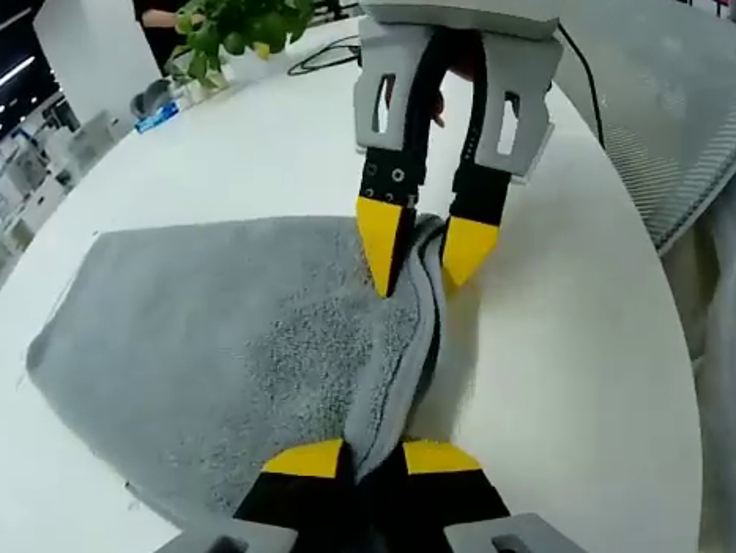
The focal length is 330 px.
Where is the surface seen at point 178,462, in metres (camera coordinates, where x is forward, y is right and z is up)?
(0.118, -0.088, -0.084)

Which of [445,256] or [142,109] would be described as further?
[142,109]

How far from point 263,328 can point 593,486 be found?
6.48 inches

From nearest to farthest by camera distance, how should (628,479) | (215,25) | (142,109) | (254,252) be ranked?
(628,479)
(254,252)
(215,25)
(142,109)

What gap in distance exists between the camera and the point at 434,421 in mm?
123

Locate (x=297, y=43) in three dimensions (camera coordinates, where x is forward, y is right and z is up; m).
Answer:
(0.974, -0.266, 0.843)

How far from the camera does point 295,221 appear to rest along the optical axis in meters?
0.212

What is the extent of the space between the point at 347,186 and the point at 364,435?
7.18 inches

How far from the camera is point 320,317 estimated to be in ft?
0.512

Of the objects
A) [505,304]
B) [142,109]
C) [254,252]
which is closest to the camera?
[505,304]

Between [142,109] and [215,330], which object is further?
[142,109]

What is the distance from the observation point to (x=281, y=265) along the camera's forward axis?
0.187 m

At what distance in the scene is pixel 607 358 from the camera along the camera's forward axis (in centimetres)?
11.8

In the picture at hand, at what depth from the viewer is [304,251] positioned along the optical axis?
0.191m

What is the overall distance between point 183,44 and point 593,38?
812 mm

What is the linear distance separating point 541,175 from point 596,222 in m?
0.057

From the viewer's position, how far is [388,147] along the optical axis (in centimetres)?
13.9

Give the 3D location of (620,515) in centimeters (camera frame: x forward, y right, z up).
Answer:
(7.4, 9.5, -9.0)

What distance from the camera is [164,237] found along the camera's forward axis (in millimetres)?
242

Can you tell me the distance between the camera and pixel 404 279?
15.9cm

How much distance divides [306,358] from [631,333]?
15.5cm

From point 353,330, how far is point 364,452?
0.058m

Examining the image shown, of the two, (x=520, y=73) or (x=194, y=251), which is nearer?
(x=520, y=73)
